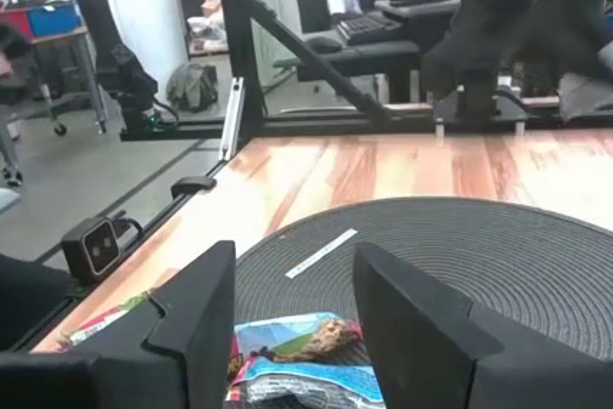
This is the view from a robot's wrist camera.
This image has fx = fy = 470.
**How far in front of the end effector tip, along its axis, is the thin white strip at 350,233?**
32 centimetres

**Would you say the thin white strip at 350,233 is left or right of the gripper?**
right

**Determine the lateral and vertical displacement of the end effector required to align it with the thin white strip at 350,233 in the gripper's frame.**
right 9 centimetres / down 16 centimetres

